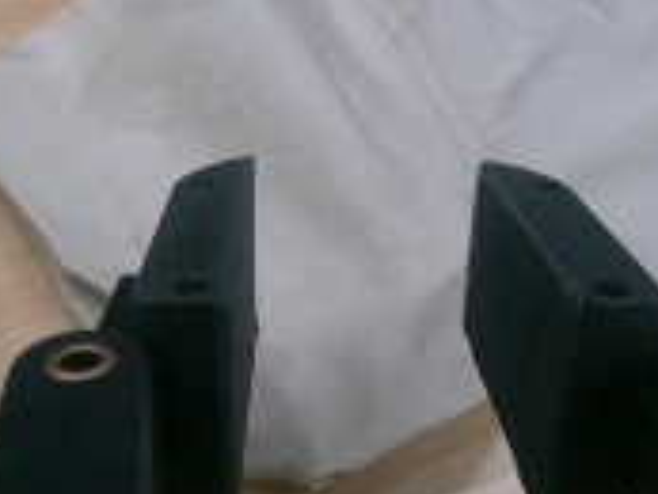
| camera-to-spot at (x=62, y=146) distance | 19.3 cm |
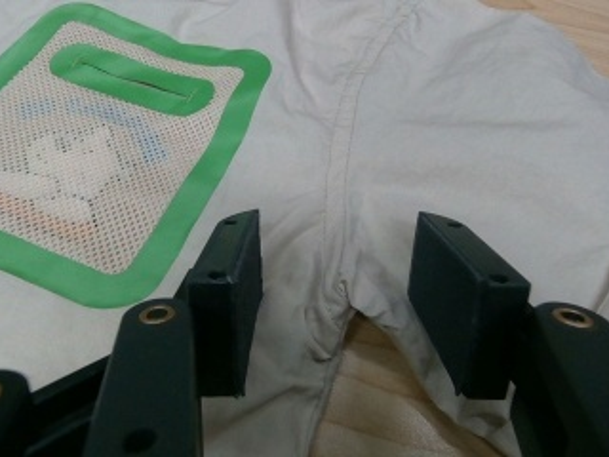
| camera-to-spot at (x=59, y=364) distance | 9.1 cm |
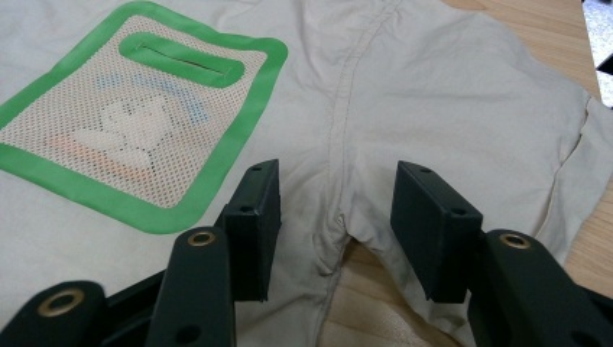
| camera-to-spot at (x=380, y=233) distance | 9.6 cm |
